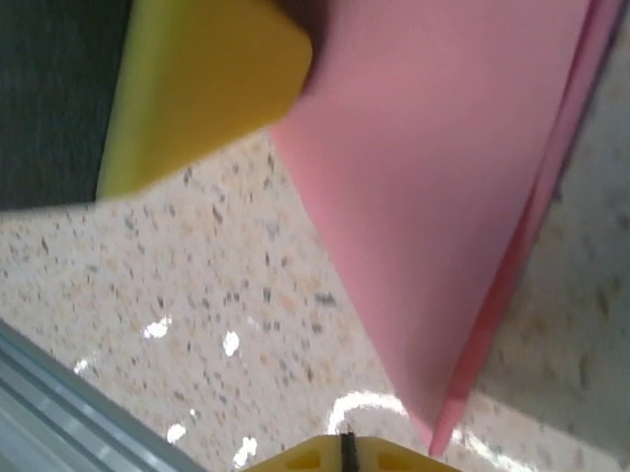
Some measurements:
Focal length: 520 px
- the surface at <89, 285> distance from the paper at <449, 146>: 14.3 centimetres
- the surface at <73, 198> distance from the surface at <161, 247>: 7.7 centimetres
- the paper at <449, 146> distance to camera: 8.6 centimetres
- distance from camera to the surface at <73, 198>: 7.1 centimetres
